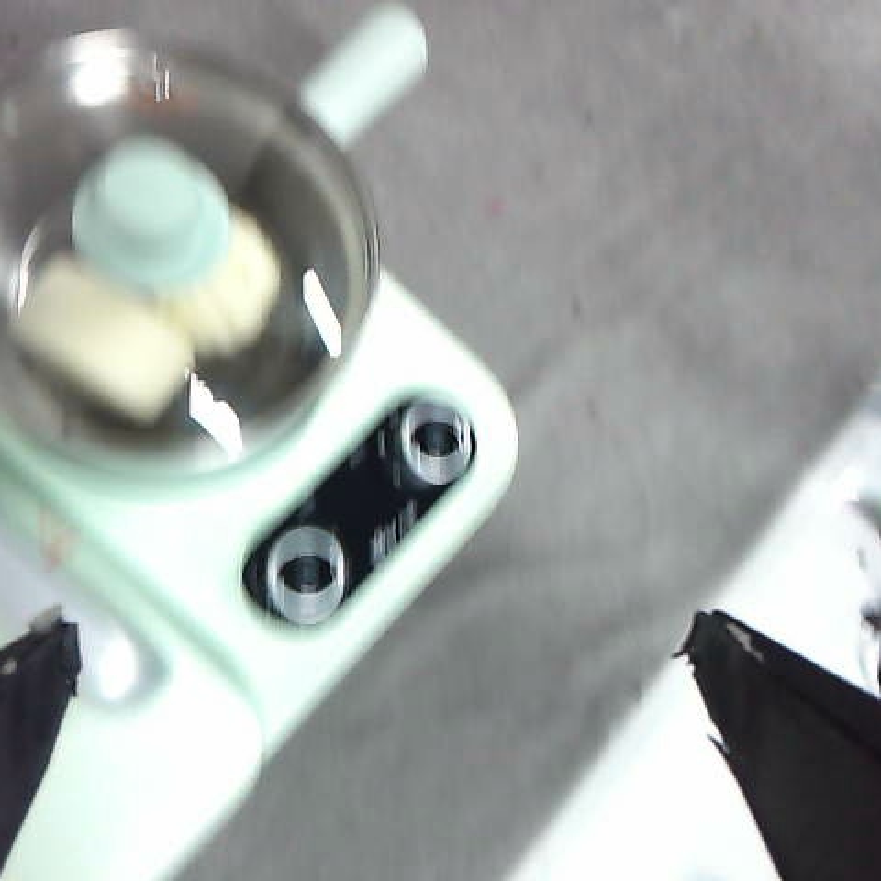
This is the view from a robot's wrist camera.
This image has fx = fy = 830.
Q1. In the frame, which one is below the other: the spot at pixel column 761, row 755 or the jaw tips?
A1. the spot at pixel column 761, row 755

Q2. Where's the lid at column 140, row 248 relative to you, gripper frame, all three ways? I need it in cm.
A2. 7.6 centimeters to the left; 3.7 centimeters up; 15.4 centimeters forward

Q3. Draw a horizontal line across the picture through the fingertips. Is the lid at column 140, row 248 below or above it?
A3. above

